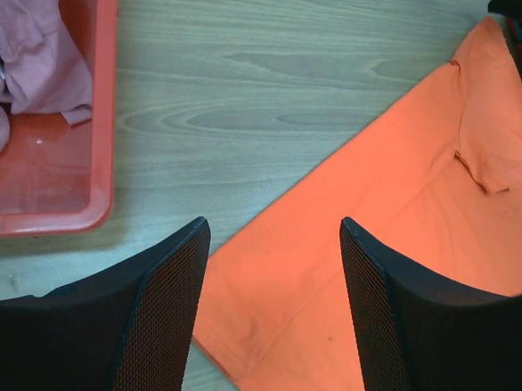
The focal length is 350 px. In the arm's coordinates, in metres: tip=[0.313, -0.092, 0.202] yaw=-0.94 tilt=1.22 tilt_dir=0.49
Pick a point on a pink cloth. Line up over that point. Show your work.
Pink cloth: at (48, 77)
Spot straight below the gripper: (210, 264)
Error right in the image ≈ -0.138 m
Error up in the image ≈ 0.131 m
Image right, in the arm's axes = (cos(yaw), sin(yaw)) = (cos(-0.94), sin(-0.94)) = (0.590, -0.808)
Image up, in the arm's axes = (-sin(yaw), cos(yaw)) = (0.808, 0.590)
Move = error right × image right + error up × image up = -0.138 × (0.590, -0.808) + 0.131 × (0.808, 0.590) = (0.024, 0.189) m
Target = tip + move = (0.313, -0.092) + (0.024, 0.189) = (0.337, 0.097) m
Length of the move = √(0.024² + 0.189²) = 0.191 m
Lined up already (within 0.02 m)? 0.191 ≥ 0.02, so no
